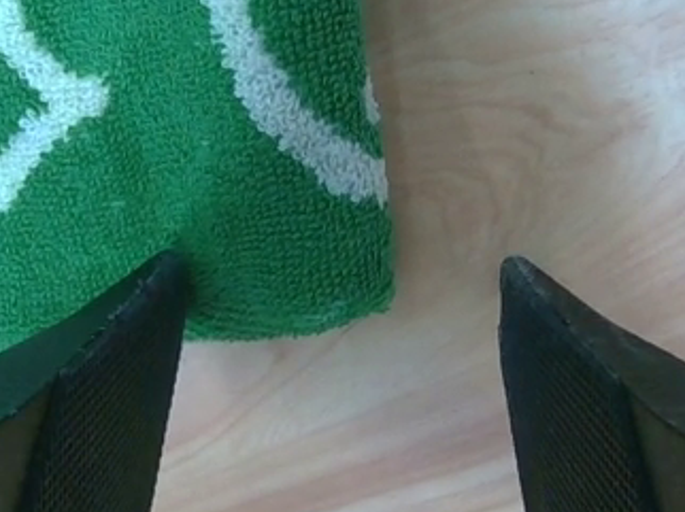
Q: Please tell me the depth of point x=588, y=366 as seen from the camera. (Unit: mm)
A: Approx. 99 mm.
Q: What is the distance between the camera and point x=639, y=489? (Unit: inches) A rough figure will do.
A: Approx. 3 in.
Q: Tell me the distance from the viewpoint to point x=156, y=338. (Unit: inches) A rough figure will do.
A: Approx. 5 in.
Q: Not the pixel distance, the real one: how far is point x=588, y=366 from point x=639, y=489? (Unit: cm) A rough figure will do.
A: Approx. 2 cm.
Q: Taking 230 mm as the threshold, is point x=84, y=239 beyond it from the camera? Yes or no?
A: No.
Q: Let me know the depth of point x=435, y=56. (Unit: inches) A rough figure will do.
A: Approx. 5 in.
